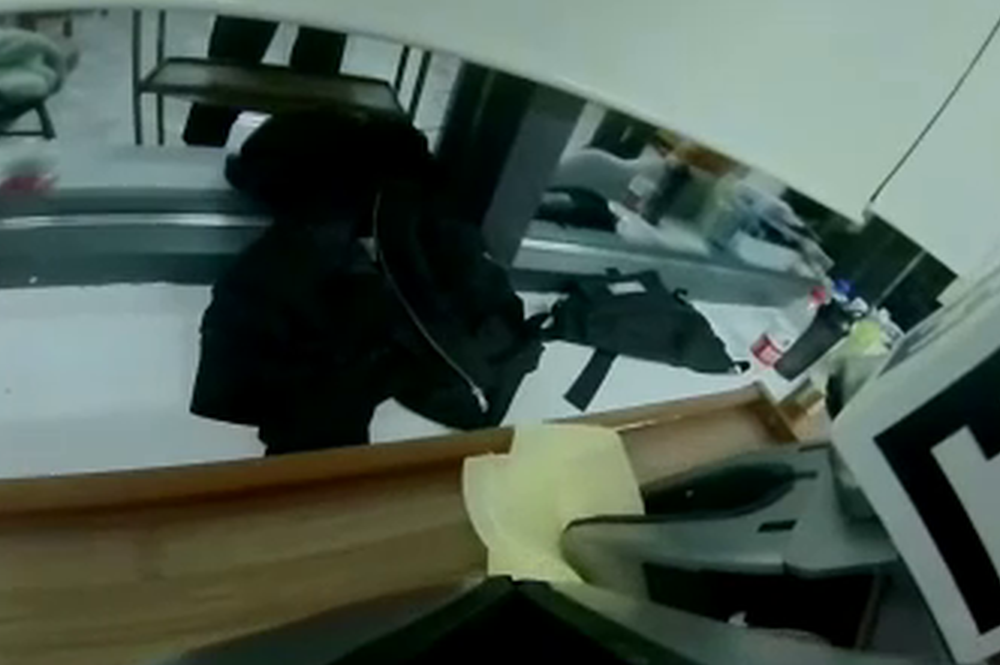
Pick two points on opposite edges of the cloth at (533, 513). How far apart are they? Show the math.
Actual span ≈ 6.8 cm
Edges: (476, 533), (636, 479)
Span in the image = √((636 - 476)² + (533 - 479)²) = 169 px
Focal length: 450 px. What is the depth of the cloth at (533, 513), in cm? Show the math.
Distance = focal length × actual span / span in the image = 450 × 6.8 / 169 = 18.1 cm
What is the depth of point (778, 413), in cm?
29.2
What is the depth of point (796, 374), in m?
0.939
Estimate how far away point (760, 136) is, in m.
0.560
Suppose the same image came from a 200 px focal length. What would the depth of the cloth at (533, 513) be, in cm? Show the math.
Distance = focal length × actual span / span in the image = 200 × 6.8 / 169 = 8.0 cm
